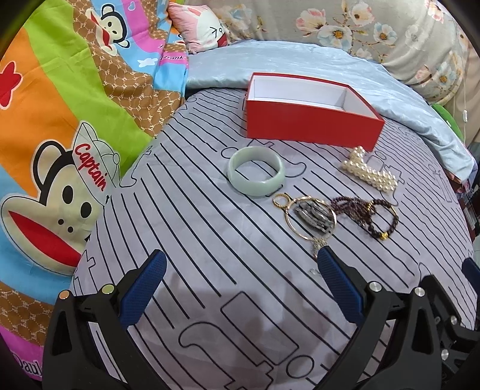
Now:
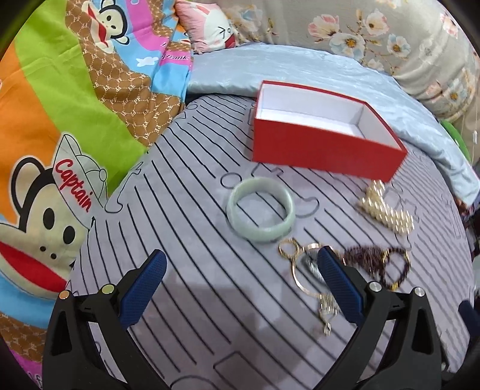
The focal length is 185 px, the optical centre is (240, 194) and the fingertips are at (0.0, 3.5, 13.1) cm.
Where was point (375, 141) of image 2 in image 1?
[353, 113]
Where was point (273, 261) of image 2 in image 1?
[269, 211]
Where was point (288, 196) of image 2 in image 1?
[278, 160]
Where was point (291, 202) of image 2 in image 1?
[281, 163]
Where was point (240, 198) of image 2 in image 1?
[238, 165]
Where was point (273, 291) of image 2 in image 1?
[272, 236]
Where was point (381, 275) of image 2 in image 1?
[369, 224]
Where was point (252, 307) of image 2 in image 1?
[256, 252]
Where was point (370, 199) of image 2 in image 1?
[351, 161]
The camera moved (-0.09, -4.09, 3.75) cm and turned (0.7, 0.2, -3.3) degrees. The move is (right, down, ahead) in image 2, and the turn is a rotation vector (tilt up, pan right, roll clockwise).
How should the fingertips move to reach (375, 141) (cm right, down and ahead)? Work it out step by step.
Match in image 1: (353, 113)
Lens distortion: too large to triangulate
Estimated depth ≈ 18.5 cm
Right of the camera ≈ 17.5 cm
Down from the camera ≈ -6.9 cm
From the fingertips = (right, down, depth) - fingertips = (17.5, -6.9, 18.5) - (0.0, 3.5, 13.1) = (17.5, -10.4, 5.4) cm
Would closing now pinch that exact spot? no
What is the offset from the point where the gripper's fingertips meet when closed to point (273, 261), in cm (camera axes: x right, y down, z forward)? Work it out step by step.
Match in image 1: (269, 211)
Lens distortion: too large to triangulate
Estimated depth ≈ 16.7 cm
Right of the camera ≈ 3.2 cm
Down from the camera ≈ 6.3 cm
From the fingertips = (right, down, depth) - fingertips = (3.2, 6.3, 16.7) - (0.0, 3.5, 13.1) = (3.2, 2.8, 3.6) cm
Would closing now pinch that exact spot? no
